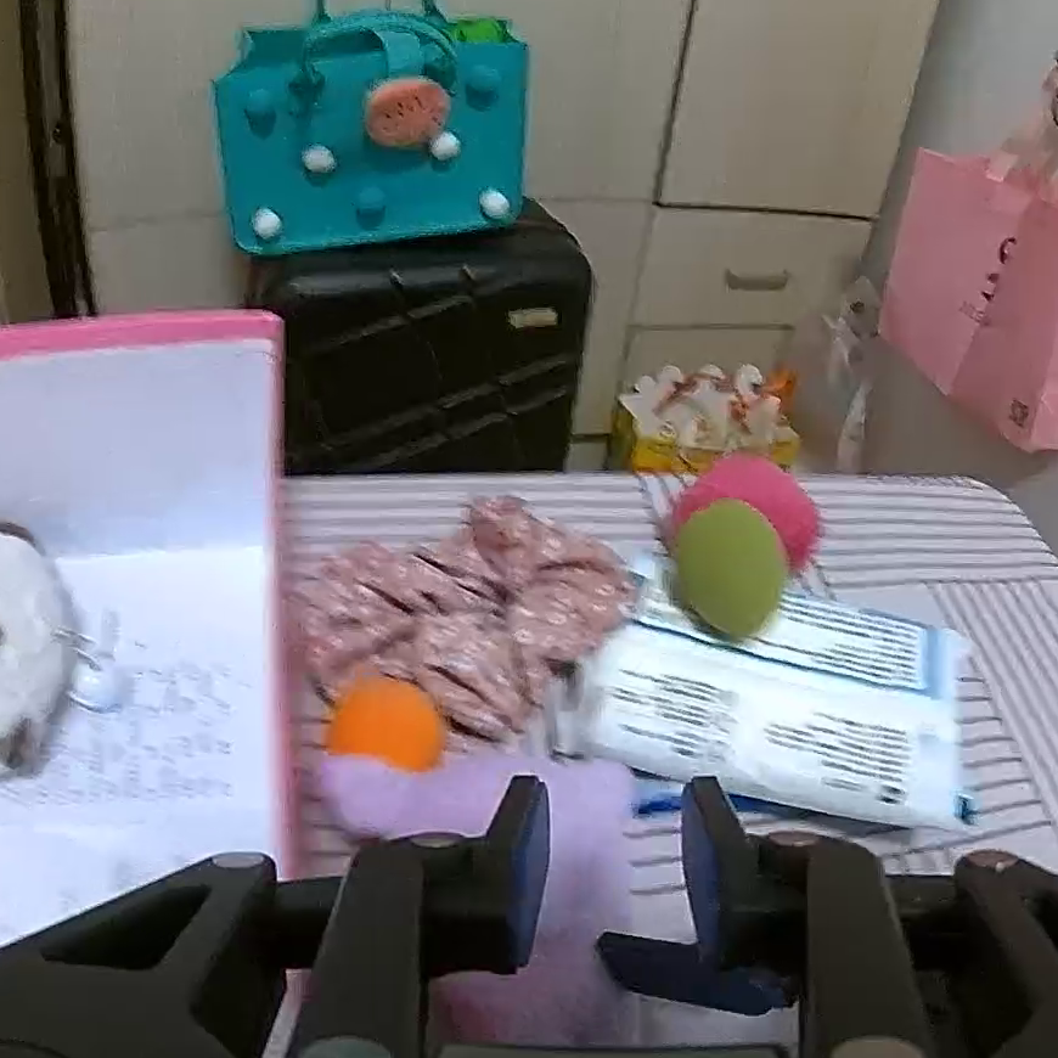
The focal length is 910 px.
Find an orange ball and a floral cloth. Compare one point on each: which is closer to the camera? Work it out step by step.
Orange ball: pixel (384, 721), depth ≈ 27.2 cm
Floral cloth: pixel (473, 603), depth ≈ 32.2 cm
Compare the depths: 27.2 < 32.2
Closer to the camera: orange ball
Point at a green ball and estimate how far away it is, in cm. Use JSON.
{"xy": [729, 573], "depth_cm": 31.7}
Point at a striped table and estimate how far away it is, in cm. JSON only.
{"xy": [1057, 688], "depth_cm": 38.5}
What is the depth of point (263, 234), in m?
0.799
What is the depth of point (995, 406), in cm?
90.9
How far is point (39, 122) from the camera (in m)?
0.602
